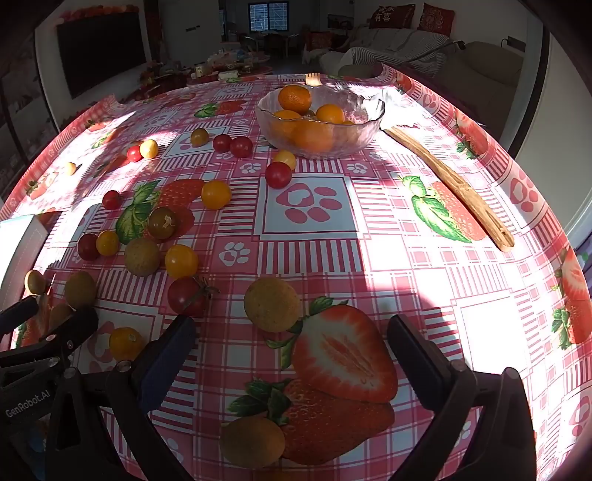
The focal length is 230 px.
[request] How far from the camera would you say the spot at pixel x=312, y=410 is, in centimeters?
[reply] 8.6 cm
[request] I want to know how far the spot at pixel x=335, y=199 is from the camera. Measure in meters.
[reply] 0.166 m
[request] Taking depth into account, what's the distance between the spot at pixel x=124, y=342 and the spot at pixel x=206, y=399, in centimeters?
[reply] 5.1 cm
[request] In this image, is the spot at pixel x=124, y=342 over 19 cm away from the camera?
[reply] no
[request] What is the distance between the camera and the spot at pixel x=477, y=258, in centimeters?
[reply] 13.3 cm
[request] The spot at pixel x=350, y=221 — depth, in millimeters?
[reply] 153 mm
